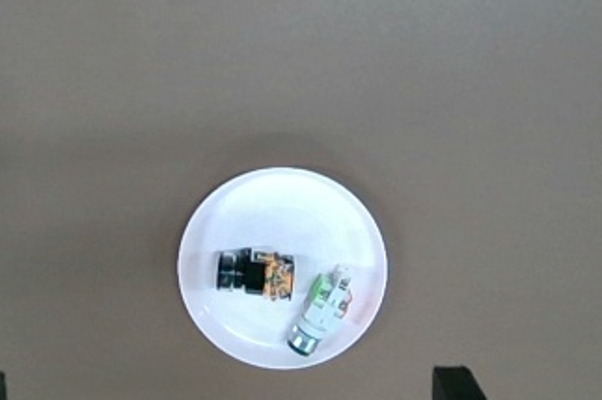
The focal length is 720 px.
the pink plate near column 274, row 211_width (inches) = 7.4
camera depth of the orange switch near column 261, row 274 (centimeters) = 63.1
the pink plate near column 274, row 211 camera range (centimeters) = 64.6
